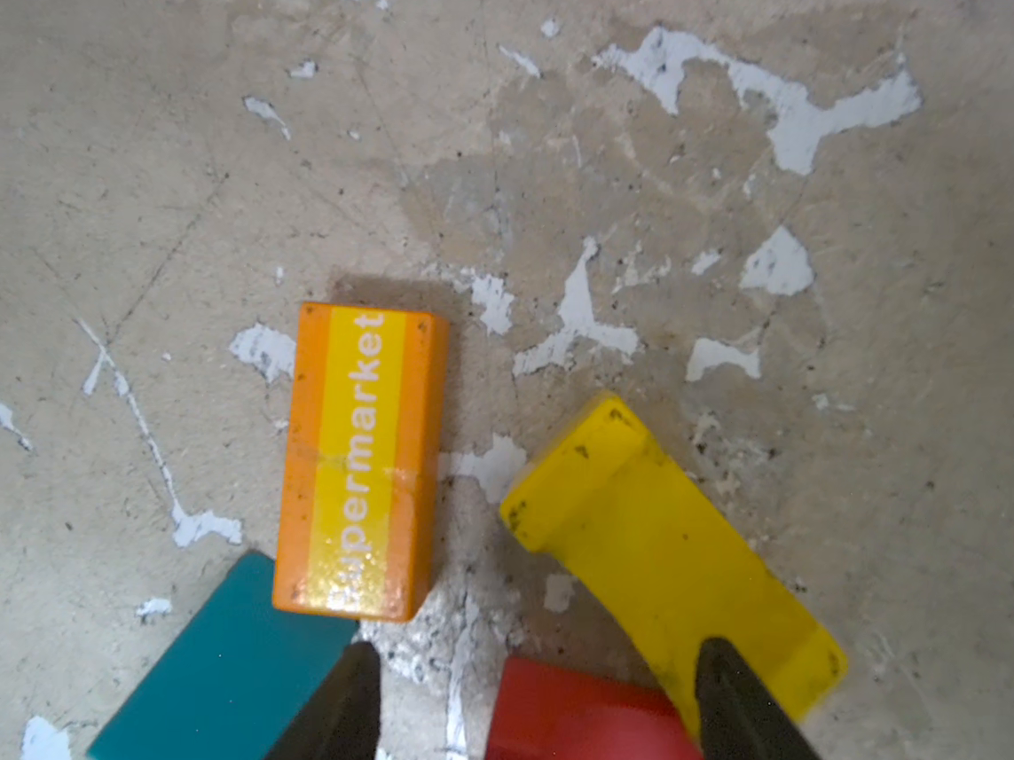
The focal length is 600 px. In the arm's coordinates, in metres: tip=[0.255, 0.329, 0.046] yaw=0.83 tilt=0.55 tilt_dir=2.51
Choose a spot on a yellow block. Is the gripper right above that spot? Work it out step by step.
Yellow block: at (603, 507)
Going straight down, the gripper lands at: (538, 597)
Error right in the image ≈ 0.014 m
Error up in the image ≈ 0.022 m
Image right, in the arm's axes = (cos(yaw), sin(yaw)) = (cos(0.83), sin(0.83)) = (0.675, 0.738)
Image up, in the arm's axes = (-sin(yaw), cos(yaw)) = (-0.738, 0.675)
Move = error right × image right + error up × image up = 0.014 × (0.675, 0.738) + 0.022 × (-0.738, 0.675) = (-0.007, 0.025) m
New position = tip + move = (0.255, 0.329) + (-0.007, 0.025) = (0.248, 0.354) m
Length of the move = √((-0.007)² + 0.025²) = 0.026 m
Lined up (within 0.02 m)? 0.026 ≥ 0.02, so no
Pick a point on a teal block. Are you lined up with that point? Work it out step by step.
Teal block: at (243, 666)
Going straight down, the gripper lands at: (538, 597)
Error right in the image ≈ -0.060 m
Error up in the image ≈ -0.010 m
Image right, in the arm's axes = (cos(yaw), sin(yaw)) = (cos(0.83), sin(0.83)) = (0.675, 0.738)
Image up, in the arm's axes = (-sin(yaw), cos(yaw)) = (-0.738, 0.675)
Move = error right × image right + error up × image up = -0.060 × (0.675, 0.738) + (-0.010) × (-0.738, 0.675) = (-0.033, -0.051) m
New position = tip + move = (0.255, 0.329) + (-0.033, -0.051) = (0.222, 0.278) m
Length of the move = √((-0.033)² + (-0.051)²) = 0.061 m
Lined up (within 0.02 m)? 0.061 ≥ 0.02, so no
